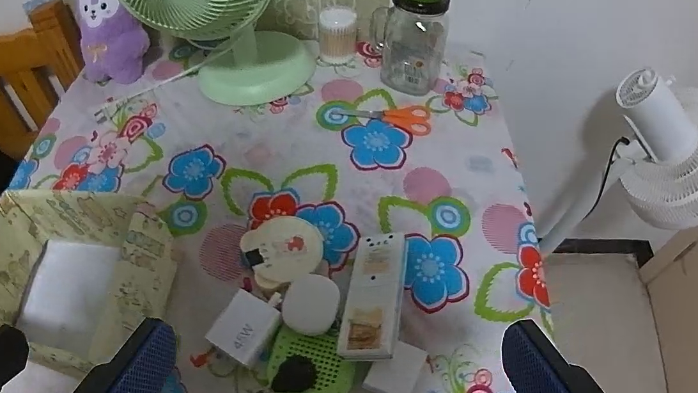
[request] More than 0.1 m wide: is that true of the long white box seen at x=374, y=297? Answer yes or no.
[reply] No.
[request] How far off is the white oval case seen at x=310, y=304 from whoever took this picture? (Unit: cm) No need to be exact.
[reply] 33 cm.
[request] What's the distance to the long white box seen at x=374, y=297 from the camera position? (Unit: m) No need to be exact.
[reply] The long white box seen at x=374, y=297 sits about 0.32 m away.
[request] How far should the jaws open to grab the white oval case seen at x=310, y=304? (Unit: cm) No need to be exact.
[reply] About 5 cm across.
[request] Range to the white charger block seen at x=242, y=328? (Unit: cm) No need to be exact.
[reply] 31 cm or so.
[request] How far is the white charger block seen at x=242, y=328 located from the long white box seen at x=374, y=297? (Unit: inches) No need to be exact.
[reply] Straight line: 4 in.
